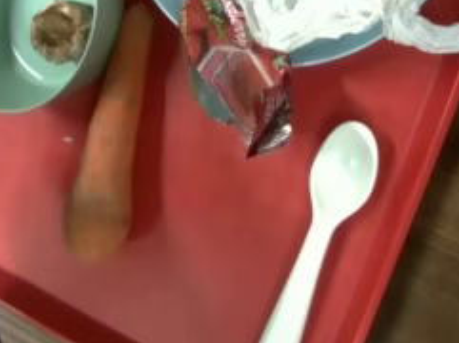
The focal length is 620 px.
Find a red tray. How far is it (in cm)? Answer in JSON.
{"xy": [164, 309], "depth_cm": 36.6}
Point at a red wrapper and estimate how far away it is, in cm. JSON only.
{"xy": [240, 80], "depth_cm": 30.5}
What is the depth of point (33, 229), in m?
0.40
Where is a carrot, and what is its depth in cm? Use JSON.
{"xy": [101, 197], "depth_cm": 33.7}
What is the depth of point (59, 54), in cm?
35.0
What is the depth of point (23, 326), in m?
0.40
